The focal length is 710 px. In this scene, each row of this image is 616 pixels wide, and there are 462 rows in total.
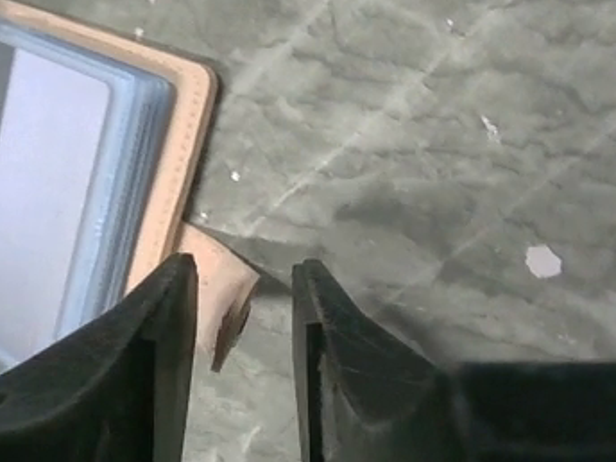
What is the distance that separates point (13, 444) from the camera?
0.05 metres

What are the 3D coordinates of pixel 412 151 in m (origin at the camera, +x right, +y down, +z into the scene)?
(0.024, -0.018, 0.160)

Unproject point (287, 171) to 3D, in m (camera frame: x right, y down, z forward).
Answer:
(-0.005, -0.015, 0.173)

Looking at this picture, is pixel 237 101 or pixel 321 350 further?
pixel 237 101

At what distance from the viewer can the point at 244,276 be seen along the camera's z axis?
0.588ft

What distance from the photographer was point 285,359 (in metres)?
0.18

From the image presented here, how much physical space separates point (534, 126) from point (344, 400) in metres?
0.10

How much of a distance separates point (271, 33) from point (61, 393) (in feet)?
0.37

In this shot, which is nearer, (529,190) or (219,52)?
(529,190)

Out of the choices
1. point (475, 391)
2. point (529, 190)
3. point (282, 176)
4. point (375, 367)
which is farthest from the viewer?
point (282, 176)

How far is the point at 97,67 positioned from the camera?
0.18 m

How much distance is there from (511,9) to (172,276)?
0.09m

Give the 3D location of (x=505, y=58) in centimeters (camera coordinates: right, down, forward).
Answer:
(4.2, -3.7, 14.9)

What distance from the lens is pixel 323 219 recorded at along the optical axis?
171 millimetres

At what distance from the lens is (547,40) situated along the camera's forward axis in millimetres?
145

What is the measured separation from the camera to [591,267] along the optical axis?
0.487 feet

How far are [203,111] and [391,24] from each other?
0.05m

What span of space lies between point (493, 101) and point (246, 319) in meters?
0.08

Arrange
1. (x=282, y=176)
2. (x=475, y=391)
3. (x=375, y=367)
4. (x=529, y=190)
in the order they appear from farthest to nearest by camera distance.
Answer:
(x=282, y=176) > (x=529, y=190) > (x=375, y=367) > (x=475, y=391)

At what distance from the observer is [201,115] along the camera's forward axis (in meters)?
0.18

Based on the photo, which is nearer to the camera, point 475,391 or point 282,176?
point 475,391

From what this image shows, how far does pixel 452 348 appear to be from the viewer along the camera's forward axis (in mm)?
163

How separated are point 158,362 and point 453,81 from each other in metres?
0.09
